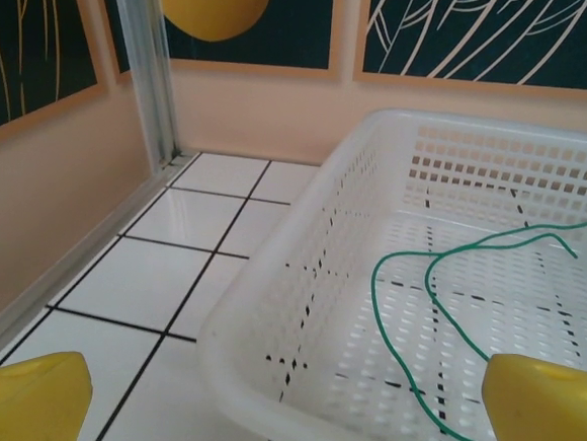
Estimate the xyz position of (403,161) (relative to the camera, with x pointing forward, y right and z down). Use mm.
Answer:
(409, 111, -59)

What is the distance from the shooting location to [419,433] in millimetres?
236

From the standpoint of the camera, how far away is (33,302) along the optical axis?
1.038 ft

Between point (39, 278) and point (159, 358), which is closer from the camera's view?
point (159, 358)

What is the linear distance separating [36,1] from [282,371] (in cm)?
39.5

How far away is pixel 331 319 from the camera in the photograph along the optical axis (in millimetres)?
305

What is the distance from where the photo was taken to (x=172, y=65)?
1.767 feet

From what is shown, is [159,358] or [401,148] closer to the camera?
[159,358]

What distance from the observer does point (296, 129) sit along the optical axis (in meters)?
0.547

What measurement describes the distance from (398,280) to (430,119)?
161 mm

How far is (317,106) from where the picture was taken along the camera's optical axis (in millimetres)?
524

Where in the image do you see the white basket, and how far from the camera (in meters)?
(263, 316), 0.200 meters

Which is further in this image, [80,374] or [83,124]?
[83,124]

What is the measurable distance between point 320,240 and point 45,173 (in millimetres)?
297

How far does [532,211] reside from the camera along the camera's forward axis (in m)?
0.383

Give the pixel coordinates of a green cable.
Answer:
(426, 286)

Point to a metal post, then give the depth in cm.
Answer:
(152, 72), 52.7 cm

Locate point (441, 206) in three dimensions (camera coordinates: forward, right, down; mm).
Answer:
(411, 150, -14)

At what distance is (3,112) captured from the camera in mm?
344

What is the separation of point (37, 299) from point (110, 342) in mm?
87
